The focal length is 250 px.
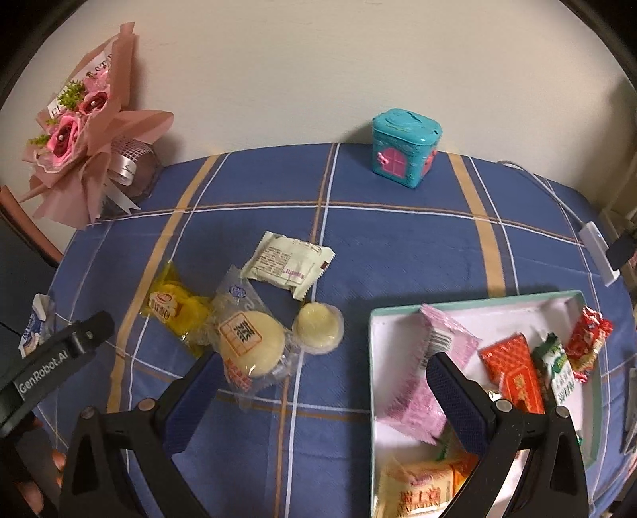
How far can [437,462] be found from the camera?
0.136 metres

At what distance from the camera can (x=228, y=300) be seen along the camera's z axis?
193mm

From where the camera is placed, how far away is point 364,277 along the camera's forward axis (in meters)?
0.242

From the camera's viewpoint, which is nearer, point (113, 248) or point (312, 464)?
point (312, 464)

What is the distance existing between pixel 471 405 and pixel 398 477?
0.124 meters

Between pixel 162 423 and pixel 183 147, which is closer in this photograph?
pixel 162 423

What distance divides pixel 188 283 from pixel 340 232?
0.188 meters

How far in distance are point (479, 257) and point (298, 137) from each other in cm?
33.2

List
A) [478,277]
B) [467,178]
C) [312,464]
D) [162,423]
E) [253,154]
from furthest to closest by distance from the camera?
1. [253,154]
2. [467,178]
3. [478,277]
4. [312,464]
5. [162,423]

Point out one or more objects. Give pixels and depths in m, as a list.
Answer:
- yellow snack packet (172, 309): 0.195 m

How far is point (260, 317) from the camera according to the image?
196 mm

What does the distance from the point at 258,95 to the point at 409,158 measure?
0.254m

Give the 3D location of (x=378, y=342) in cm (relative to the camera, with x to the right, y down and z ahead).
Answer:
(5.0, 5.5, 20.9)

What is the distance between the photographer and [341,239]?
266 mm

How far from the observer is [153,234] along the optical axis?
0.307 meters

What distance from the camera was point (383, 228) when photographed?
0.269 meters

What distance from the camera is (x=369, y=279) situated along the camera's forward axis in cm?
24.1

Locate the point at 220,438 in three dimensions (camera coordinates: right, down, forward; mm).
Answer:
(-94, 146, 178)
